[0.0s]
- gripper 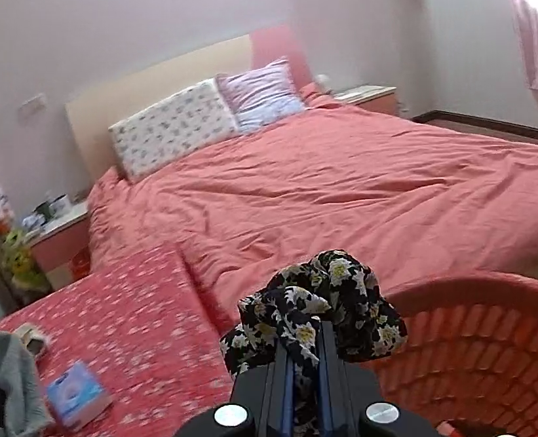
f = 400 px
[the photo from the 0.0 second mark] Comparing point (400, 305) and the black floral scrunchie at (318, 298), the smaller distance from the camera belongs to the black floral scrunchie at (318, 298).
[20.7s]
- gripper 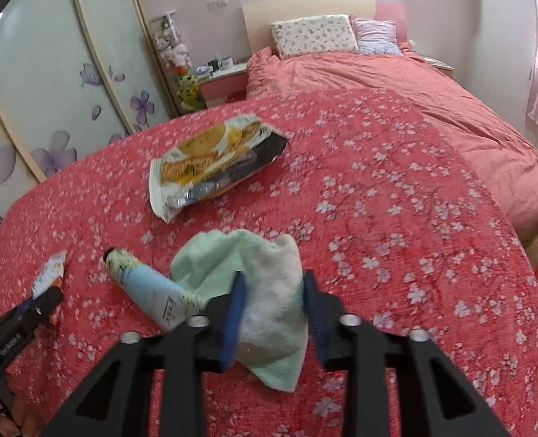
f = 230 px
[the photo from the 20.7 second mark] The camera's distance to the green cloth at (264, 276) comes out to 10.4 cm.
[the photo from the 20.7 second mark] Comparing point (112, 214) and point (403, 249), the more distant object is point (112, 214).
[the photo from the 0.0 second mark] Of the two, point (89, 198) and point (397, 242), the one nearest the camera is point (397, 242).
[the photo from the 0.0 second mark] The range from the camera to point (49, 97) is 200.7 cm.
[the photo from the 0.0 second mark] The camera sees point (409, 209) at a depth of 96.8 cm.
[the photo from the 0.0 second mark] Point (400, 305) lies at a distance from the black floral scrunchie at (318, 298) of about 26.6 cm.
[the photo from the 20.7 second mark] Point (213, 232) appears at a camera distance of 13.2 cm.
